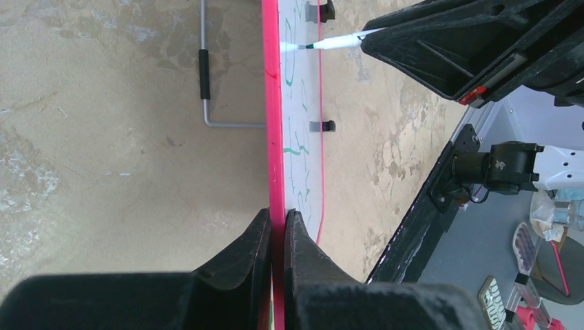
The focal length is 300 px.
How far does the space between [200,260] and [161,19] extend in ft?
0.850

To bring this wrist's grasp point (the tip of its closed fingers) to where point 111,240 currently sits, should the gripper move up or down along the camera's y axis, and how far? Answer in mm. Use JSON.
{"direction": "down", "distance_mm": 47}

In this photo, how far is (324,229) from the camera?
0.434m

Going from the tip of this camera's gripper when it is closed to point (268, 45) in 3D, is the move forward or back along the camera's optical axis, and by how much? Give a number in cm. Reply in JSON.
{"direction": "back", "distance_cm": 3.1}

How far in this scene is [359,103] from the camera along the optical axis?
0.458 m

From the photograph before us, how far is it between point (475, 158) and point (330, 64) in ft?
1.143

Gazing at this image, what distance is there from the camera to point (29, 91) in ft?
0.805

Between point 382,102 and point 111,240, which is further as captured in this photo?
point 382,102

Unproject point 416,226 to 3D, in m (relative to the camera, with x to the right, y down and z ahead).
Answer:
(0.224, 0.110, 0.552)

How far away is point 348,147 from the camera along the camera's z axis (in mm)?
451

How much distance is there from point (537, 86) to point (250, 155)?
0.907 feet

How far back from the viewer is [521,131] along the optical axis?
2.550ft

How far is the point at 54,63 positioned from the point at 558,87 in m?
0.397

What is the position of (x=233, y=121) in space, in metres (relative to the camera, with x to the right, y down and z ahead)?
(-0.074, -0.054, 0.346)

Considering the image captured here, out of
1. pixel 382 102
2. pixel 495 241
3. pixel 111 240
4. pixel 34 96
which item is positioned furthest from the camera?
pixel 495 241

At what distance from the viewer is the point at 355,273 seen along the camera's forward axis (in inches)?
18.68

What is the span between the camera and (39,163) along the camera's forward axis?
0.824 ft

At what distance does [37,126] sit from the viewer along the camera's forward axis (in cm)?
24.9

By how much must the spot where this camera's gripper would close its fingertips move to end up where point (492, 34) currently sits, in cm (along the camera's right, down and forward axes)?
(13.4, -11.0, 3.9)

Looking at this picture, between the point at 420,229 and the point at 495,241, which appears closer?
the point at 420,229

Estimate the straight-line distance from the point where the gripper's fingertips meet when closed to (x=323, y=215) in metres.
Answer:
0.283

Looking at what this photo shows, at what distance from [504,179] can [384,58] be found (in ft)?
1.343

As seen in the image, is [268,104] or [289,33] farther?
[289,33]

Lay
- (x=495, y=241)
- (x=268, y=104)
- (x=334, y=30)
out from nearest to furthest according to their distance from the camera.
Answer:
(x=268, y=104), (x=334, y=30), (x=495, y=241)

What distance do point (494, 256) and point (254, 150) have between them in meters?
0.705

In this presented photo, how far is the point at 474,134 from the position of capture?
2.126 ft

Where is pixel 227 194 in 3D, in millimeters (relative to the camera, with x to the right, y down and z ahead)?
(-81, 32, 347)
